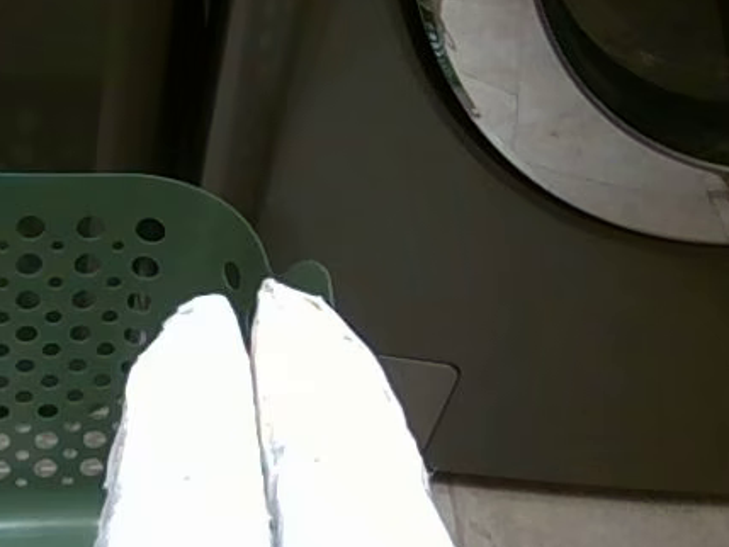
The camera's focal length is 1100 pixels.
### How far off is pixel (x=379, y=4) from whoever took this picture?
~26.7 inches

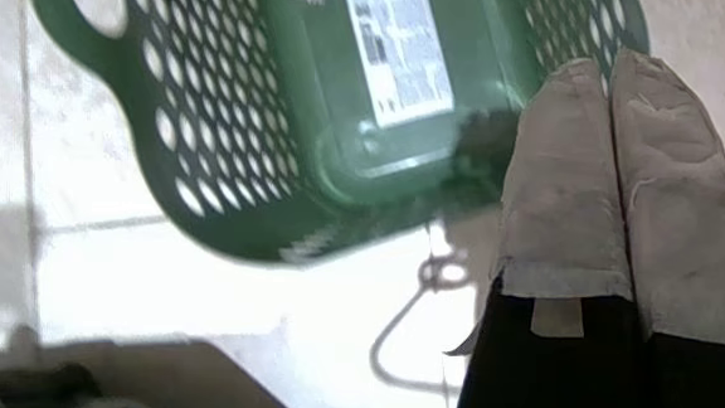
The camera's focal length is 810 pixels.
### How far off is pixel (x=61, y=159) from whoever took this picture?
~30.4 inches

